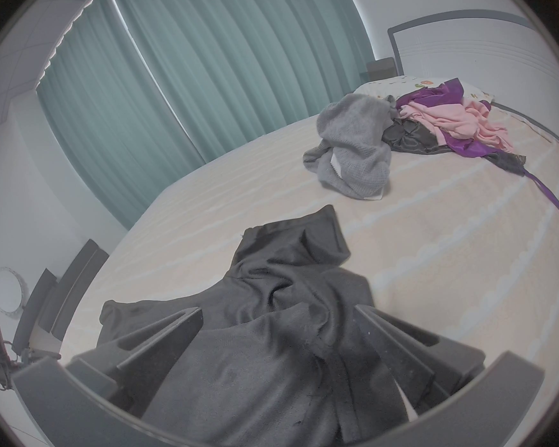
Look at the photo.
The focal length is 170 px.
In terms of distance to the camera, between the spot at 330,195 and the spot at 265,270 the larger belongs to the spot at 330,195.
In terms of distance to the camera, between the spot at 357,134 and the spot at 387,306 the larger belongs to the spot at 357,134.
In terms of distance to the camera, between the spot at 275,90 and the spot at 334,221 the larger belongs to the spot at 275,90.
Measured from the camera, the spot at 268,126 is one hundred twenty-six centimetres away.
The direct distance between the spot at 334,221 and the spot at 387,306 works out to eleven centimetres.
